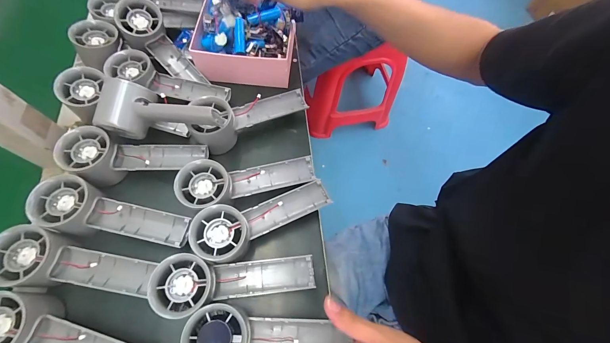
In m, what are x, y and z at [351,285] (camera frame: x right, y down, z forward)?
(0.073, 0.179, 0.447)

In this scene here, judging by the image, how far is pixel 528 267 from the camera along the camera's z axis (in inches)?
12.37

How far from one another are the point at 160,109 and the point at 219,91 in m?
0.097

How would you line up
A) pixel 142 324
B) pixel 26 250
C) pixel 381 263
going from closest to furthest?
pixel 26 250, pixel 142 324, pixel 381 263

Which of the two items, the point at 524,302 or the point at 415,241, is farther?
the point at 415,241

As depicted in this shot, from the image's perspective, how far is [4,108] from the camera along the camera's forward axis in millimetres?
282

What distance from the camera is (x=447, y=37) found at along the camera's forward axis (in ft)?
1.197

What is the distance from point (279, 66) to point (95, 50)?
0.246 meters

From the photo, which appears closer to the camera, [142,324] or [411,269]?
[142,324]

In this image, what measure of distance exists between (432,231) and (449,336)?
137 mm

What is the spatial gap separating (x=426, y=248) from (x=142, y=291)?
14.59 inches

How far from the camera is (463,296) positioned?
32.4cm

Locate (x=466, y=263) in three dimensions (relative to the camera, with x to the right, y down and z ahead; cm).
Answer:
(19.1, 10.9, 33.6)

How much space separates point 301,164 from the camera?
36.0cm

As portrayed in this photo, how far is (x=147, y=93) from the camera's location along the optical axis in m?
0.338

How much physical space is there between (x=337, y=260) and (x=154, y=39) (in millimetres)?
428

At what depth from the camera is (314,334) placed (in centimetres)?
28.4

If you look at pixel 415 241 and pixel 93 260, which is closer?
pixel 93 260

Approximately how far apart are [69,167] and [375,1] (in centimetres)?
39.4

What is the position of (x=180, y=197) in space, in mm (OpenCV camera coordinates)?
(-134, 28, 306)

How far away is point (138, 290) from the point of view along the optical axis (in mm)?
294

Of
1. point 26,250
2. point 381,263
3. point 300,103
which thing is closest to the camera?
point 26,250

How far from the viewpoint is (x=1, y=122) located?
11.04 inches
